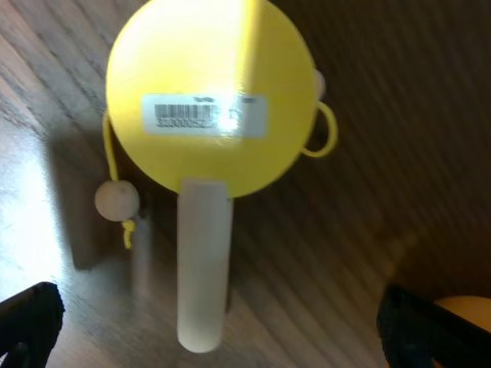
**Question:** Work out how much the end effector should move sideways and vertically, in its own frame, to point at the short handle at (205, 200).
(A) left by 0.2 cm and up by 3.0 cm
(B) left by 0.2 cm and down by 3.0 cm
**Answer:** (A)

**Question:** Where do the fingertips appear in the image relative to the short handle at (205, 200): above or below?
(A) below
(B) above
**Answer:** (A)

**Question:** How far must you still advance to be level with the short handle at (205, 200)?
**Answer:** 0.6 cm

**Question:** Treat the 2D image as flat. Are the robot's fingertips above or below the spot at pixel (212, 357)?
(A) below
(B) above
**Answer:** (B)

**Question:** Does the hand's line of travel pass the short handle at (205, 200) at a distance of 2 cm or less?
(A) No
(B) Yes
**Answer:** (A)

